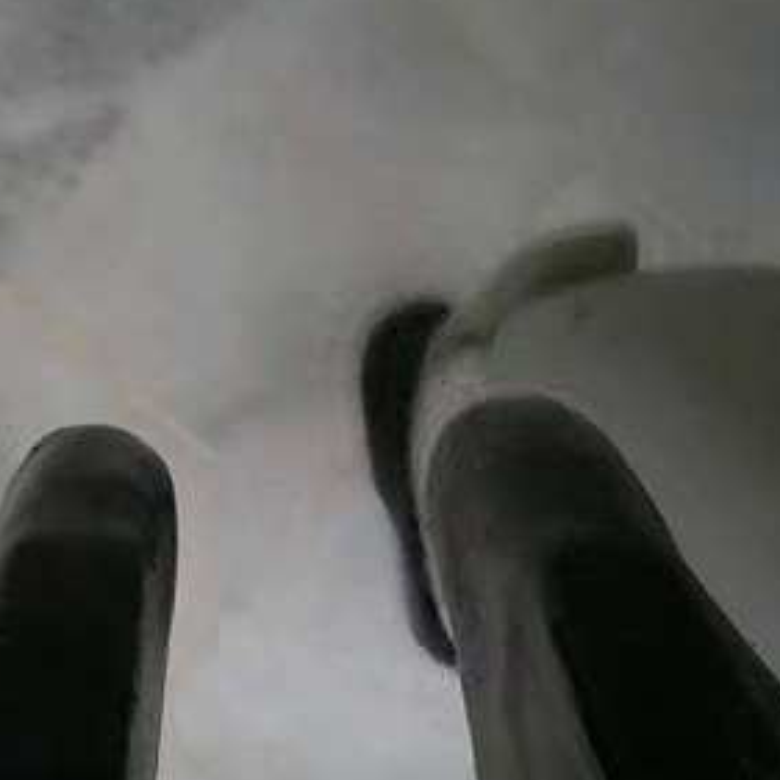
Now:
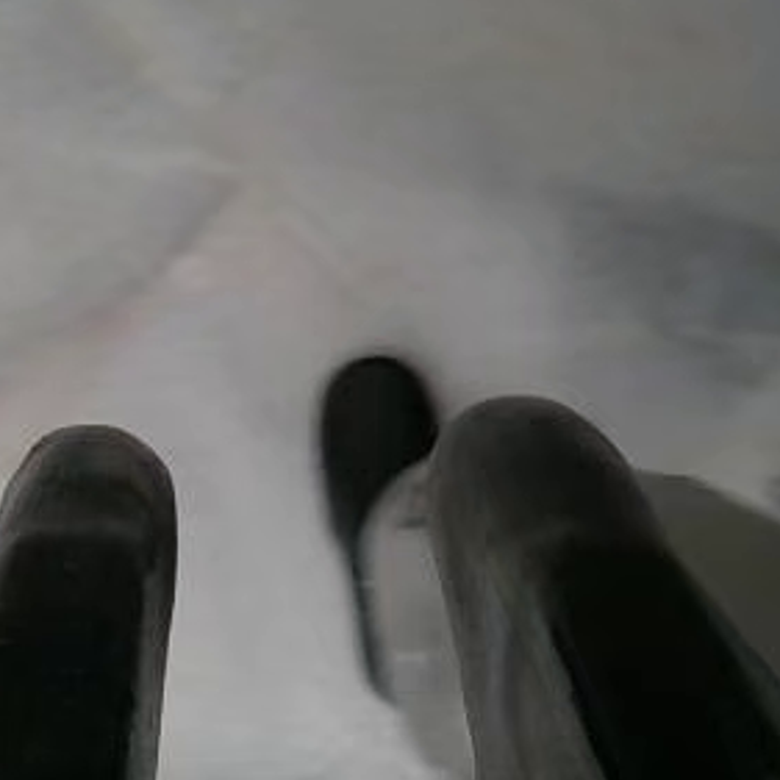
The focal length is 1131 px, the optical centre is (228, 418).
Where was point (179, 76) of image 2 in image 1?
[508, 43]
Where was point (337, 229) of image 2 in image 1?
[684, 196]
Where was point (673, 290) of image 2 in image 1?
out of view
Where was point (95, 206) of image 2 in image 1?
[422, 188]
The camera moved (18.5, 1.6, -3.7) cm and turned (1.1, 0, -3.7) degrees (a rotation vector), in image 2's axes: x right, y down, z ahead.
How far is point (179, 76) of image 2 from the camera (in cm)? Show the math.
In image 1: (508, 43)
Lens distortion: small
Corrected for the turn = (508, 43) rotated by (-1.1, 0, 3.7) degrees = (529, 86)
Shift in x = 529 - 179 = 350 px
Pixels from centre = 529 - 228 = 301 px
Depth = (focal length · move right - pixels from centre · move ahead) / shift = (1131 · 18.5 - 301 · (-3.7)) / 350 = (20923.5 - (-1113.7)) / 350 = 22037.2 / 350 = 63.0 cm
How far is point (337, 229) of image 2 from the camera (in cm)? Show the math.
In image 1: (684, 196)
Lens distortion: small
Corrected for the turn = (684, 196) rotated by (-1.1, 0, 3.7) degrees = (695, 248)
Shift in x = 695 - 337 = 358 px
Pixels from centre = 695 - 228 = 467 px
Depth = (focal length · move right - pixels from centre · move ahead) / shift = (1131 · 18.5 - 467 · (-3.7)) / 358 = (20923.5 - (-1727.9)) / 358 = 22651.4 / 358 = 63.3 cm
